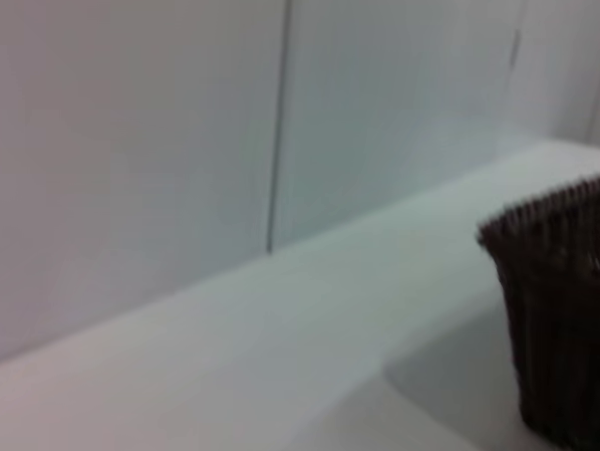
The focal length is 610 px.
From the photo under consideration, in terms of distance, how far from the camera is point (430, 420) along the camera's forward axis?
0.34m

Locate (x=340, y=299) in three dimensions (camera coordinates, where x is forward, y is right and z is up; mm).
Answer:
(444, 30, -54)

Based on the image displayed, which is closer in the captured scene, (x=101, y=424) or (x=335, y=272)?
(x=101, y=424)

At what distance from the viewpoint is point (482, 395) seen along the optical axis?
1.189 feet

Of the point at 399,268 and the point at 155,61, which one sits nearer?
the point at 155,61

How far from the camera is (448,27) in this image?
584 mm

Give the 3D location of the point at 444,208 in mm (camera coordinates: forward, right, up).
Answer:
(623, 147, 17)

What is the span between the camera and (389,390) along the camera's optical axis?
0.36 m

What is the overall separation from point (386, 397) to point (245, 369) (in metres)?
0.08

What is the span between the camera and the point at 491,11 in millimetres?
631

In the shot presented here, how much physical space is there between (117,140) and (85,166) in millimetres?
24

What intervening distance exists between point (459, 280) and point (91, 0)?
0.33 m

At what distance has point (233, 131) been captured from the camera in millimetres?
428

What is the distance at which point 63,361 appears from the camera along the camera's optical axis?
35.4 centimetres

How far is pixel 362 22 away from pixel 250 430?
1.075 feet

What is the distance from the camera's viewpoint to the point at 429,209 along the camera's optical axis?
0.61m

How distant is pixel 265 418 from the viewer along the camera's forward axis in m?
0.33

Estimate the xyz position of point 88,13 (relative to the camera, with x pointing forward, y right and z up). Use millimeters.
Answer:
(320, -110, 110)

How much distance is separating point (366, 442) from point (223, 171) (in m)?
0.21

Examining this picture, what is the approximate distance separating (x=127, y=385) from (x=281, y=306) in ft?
0.41
